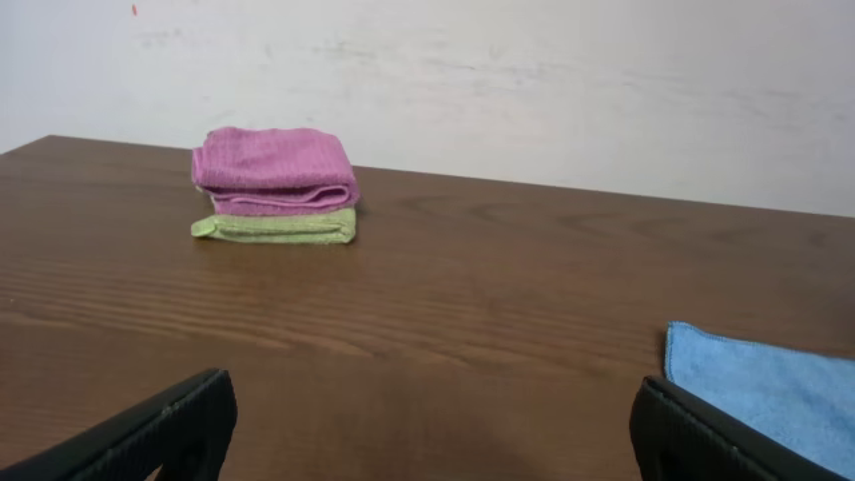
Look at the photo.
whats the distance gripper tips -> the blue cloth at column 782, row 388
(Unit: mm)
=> Estimated at 371 millimeters.
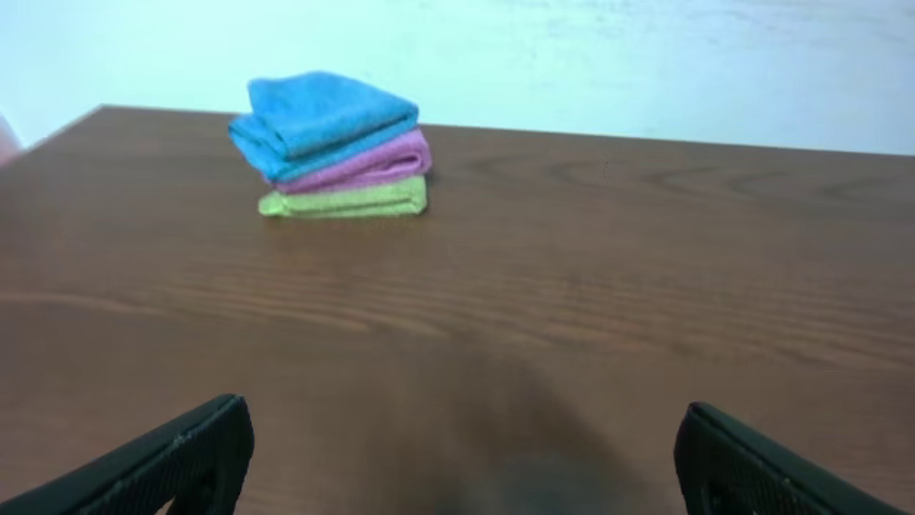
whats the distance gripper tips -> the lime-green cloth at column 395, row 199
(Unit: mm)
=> Estimated at 361 millimeters.
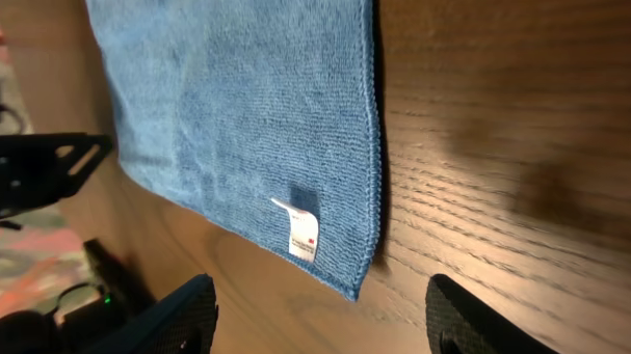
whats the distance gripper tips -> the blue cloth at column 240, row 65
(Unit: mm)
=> Estimated at 127 millimeters.
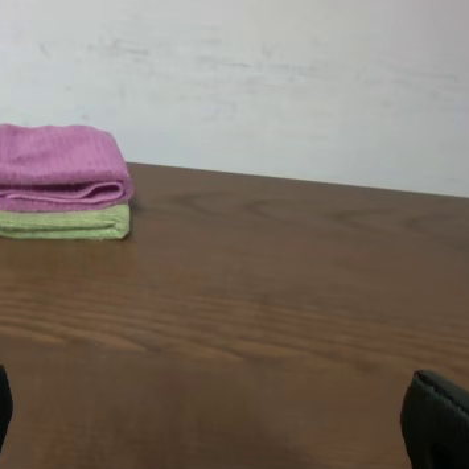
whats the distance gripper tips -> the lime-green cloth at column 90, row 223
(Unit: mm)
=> Estimated at 364 millimeters.
